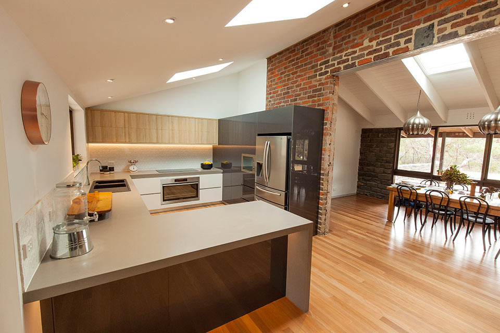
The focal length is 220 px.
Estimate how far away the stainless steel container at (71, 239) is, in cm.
128.8
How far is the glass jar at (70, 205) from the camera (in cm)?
160.4
